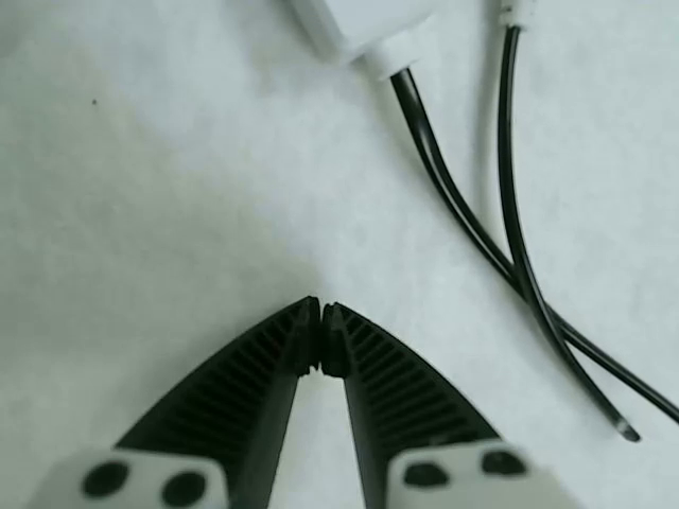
distant one of point [101, 341], point [620, 331] - point [620, 331]
point [462, 360] distance from lens - 5.7 inches
Euclidean point [620, 331]–point [663, 99] - 2.9 inches
point [462, 360] to point [135, 263] straight line - 3.8 inches
